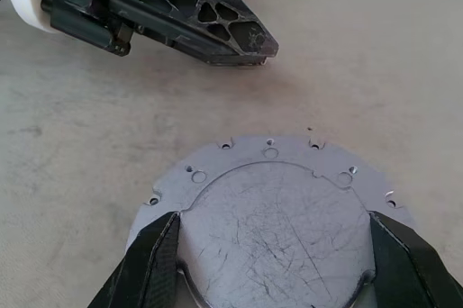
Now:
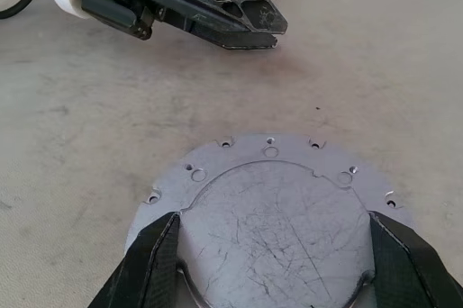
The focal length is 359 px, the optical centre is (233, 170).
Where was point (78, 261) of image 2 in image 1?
[55, 307]
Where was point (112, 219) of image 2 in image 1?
[91, 256]
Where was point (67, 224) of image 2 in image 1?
[41, 263]
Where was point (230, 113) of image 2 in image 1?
[217, 134]
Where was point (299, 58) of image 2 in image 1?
[288, 72]
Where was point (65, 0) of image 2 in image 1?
[30, 15]
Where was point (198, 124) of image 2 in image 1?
[183, 146]
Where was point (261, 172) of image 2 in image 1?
moved
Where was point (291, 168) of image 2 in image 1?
moved
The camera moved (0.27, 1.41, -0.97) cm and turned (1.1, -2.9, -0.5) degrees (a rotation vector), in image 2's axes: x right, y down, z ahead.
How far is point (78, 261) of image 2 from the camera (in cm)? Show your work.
Same point in image 1: (55, 307)
Lens distortion: small
Corrected for the turn = (55, 307) rotated by (-1.1, 2.9, 0.5) degrees = (75, 310)
Parallax in y = 310 - 261 = 49 px
Pixels from centre = 310 - 170 = 140 px
Depth = (focal length * move down - pixels from centre * move ahead) / parallax = (359 * 1.41 - 140 * (-0.97)) / 49 = (506.19 - (-135.8)) / 49 = 641.99 / 49 = 13.1 cm
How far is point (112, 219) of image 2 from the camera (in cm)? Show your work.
Same point in image 1: (91, 256)
Lens distortion: small
Corrected for the turn = (91, 256) rotated by (-1.1, 2.9, 0.5) degrees = (110, 261)
Parallax in y = 261 - 219 = 42 px
Pixels from centre = 261 - 170 = 91 px
Depth = (focal length * move down - pixels from centre * move ahead) / parallax = (359 * 1.41 - 91 * (-0.97)) / 42 = (506.19 - (-88.27)) / 42 = 594.46 / 42 = 14.2 cm
